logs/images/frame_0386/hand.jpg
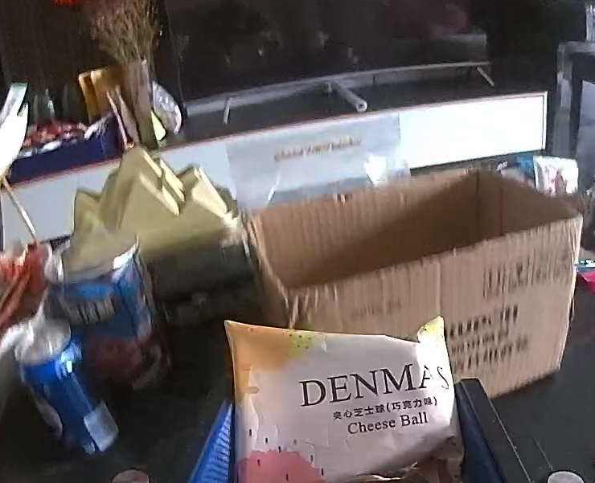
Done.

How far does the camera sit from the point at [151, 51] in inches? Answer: 59.6 inches
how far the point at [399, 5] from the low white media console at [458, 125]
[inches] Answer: 19.4 inches
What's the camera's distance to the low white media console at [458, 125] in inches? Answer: 59.1 inches
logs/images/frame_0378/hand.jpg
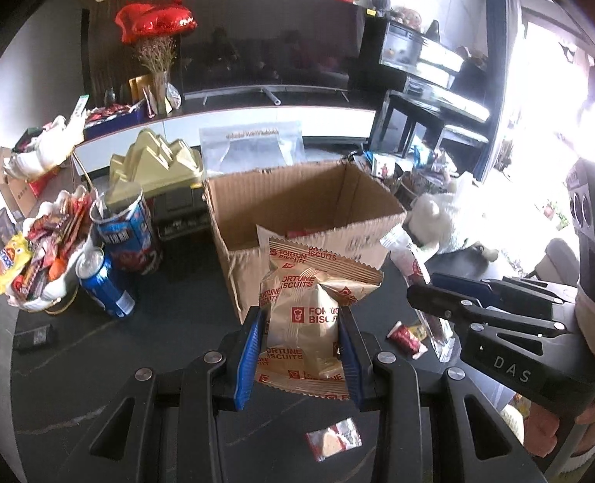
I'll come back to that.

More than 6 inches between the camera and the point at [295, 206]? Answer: yes
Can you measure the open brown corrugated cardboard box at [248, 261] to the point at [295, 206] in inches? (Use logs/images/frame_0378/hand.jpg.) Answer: 7.6 inches
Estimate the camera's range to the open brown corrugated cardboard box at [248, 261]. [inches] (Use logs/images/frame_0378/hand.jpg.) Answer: 8.8 inches
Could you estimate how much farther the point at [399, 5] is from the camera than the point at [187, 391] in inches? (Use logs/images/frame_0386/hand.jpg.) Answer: 44.4 inches
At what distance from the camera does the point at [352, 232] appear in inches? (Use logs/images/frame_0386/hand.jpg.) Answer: 17.4 inches
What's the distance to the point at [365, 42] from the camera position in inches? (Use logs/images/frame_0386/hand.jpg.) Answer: 64.1 inches
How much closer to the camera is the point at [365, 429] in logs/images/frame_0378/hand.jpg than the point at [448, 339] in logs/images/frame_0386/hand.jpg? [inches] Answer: 4.1 inches
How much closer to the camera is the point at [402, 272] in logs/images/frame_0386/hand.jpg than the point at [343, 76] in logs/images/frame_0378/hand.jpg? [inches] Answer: 42.8 inches
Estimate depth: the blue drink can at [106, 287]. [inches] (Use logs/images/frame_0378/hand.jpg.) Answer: 9.4 inches
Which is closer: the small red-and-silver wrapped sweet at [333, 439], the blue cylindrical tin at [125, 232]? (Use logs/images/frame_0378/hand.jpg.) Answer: the small red-and-silver wrapped sweet
